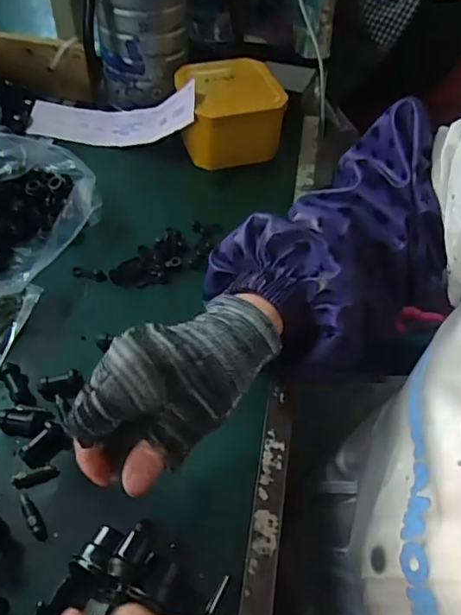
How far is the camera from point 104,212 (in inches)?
19.56

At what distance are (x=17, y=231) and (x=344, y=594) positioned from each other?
39.9cm

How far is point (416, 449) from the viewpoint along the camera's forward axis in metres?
0.260

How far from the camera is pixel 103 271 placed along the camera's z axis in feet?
1.501

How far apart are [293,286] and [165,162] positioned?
30.3cm

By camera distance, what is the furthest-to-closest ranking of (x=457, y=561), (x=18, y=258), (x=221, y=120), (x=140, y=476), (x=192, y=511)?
(x=221, y=120), (x=18, y=258), (x=192, y=511), (x=140, y=476), (x=457, y=561)

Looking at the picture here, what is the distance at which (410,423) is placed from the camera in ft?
0.892

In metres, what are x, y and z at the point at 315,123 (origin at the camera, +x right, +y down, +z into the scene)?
(0.099, -0.216, 0.629)

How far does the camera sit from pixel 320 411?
0.465 metres

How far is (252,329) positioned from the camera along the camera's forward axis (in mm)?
279

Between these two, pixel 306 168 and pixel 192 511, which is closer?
pixel 192 511

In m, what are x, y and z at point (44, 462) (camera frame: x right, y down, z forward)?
(-0.127, 0.106, 0.344)

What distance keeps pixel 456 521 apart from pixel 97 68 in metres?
0.566

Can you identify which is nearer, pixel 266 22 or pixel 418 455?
pixel 418 455

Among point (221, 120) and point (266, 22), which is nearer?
point (221, 120)

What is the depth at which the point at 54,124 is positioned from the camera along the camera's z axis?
589mm

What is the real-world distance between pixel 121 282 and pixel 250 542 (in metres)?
0.240

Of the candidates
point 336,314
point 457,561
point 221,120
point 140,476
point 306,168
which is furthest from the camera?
point 306,168

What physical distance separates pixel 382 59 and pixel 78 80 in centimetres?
67.0

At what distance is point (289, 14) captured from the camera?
825 mm

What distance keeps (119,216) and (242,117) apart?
154 millimetres

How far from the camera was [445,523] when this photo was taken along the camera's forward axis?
22.6cm

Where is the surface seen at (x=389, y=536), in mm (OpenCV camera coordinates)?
(79, 114, 256)
